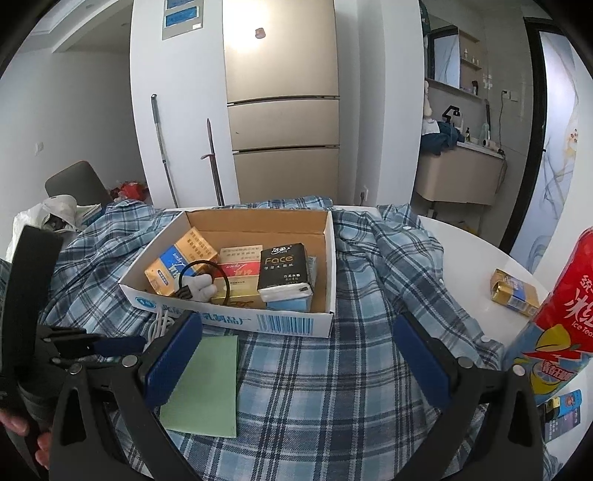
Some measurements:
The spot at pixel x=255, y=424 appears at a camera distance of 13.4 centimeters.
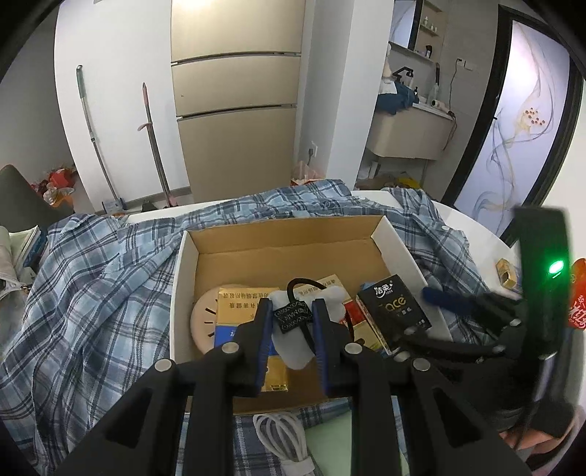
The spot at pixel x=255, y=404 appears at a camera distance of 15.1 centimeters.
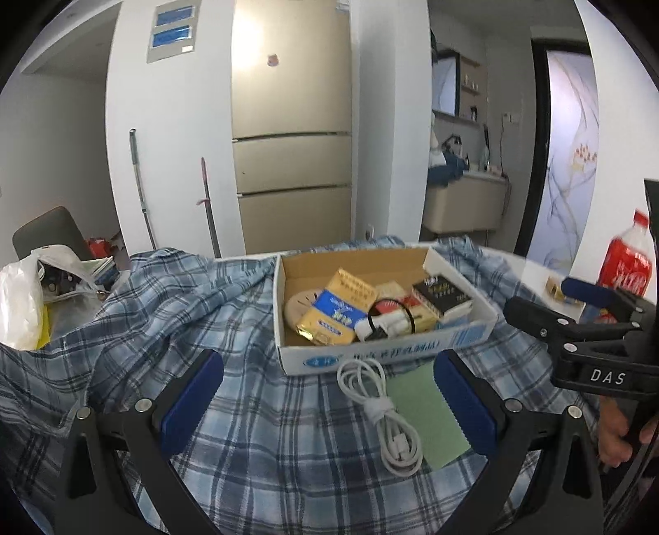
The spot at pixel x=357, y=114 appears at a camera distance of 140.3 centimeters.
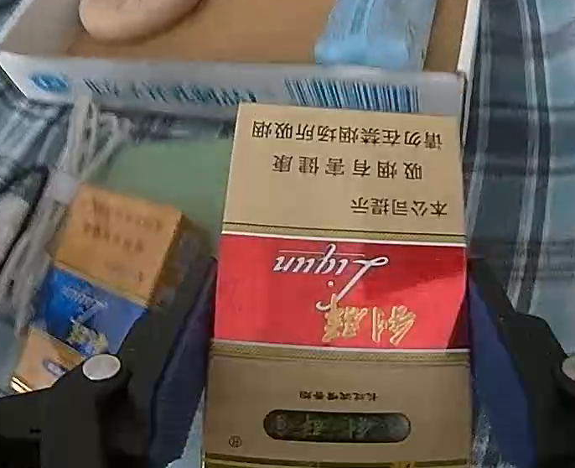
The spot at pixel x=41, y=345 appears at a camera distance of 17.1 centimeters.
